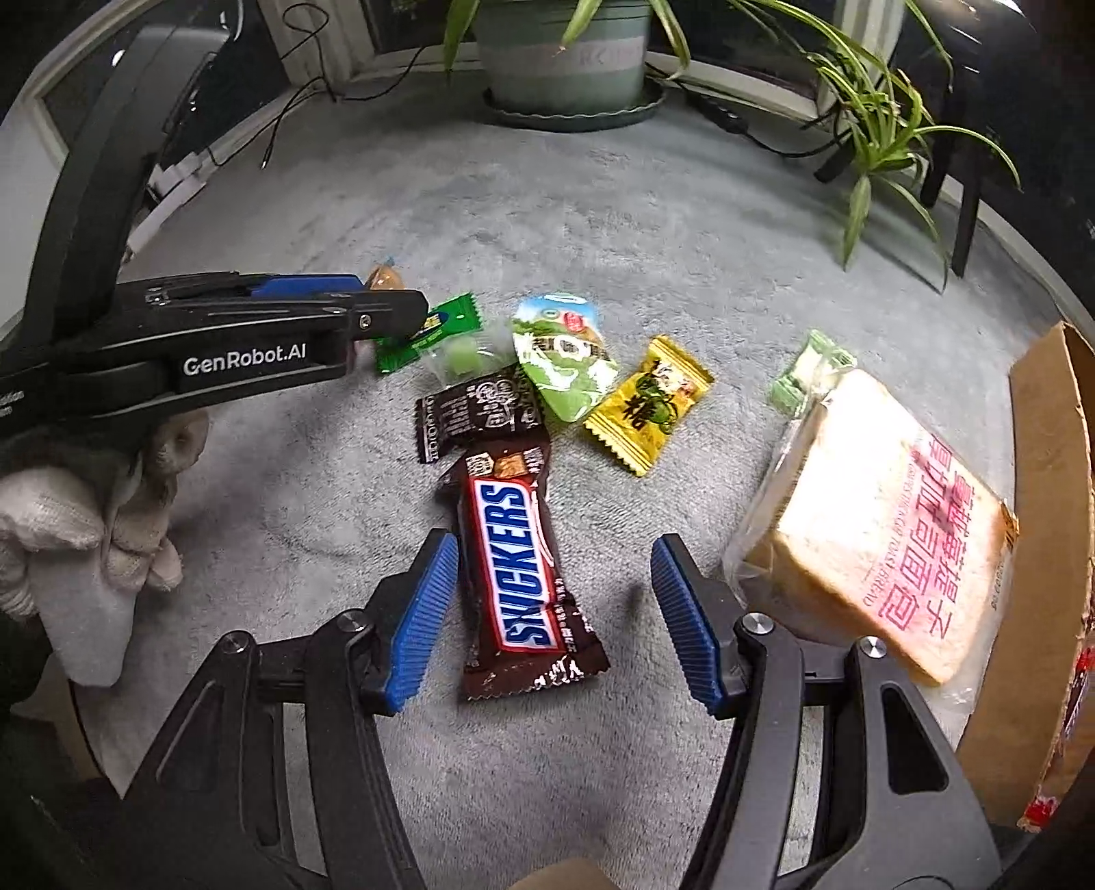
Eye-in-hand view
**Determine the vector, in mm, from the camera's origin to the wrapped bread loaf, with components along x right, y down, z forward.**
(100, 31, 95)

